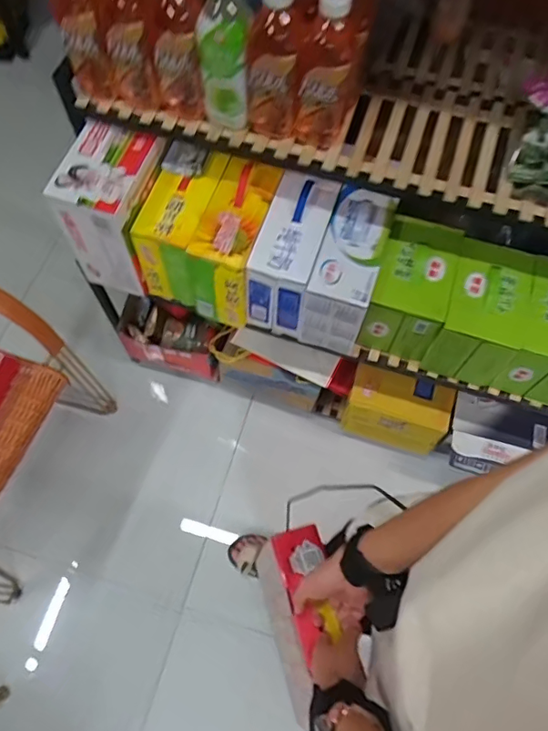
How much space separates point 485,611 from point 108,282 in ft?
3.184

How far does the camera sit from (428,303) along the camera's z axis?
0.930 meters

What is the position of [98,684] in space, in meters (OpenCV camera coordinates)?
(-0.461, 0.838, 1.347)

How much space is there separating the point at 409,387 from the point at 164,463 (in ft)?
2.736

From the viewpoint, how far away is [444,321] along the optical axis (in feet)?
3.010

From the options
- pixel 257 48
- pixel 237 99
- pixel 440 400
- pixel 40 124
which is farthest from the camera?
pixel 40 124

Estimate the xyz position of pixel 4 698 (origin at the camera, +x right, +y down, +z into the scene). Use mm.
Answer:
(-639, 787, 1211)

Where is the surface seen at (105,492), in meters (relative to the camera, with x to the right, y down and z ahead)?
(-0.505, 0.380, 1.530)

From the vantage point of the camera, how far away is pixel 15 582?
126.4 cm

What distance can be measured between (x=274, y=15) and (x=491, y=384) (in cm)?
75.1

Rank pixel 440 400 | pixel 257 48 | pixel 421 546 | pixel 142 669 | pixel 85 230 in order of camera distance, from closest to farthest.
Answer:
pixel 421 546 < pixel 257 48 < pixel 85 230 < pixel 440 400 < pixel 142 669

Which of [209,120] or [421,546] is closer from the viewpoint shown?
[421,546]

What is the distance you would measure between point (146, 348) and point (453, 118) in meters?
0.892

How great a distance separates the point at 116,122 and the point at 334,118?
1.255ft

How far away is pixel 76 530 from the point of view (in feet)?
4.741

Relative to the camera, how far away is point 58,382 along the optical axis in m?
1.068

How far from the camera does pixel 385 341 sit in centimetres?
103.3

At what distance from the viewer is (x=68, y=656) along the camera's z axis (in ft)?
4.367

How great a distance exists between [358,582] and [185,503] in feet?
3.965

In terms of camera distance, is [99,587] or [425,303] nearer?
[425,303]

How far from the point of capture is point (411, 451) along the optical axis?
1.385 m

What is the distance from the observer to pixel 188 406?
1693 mm

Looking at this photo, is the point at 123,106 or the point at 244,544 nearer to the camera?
the point at 123,106
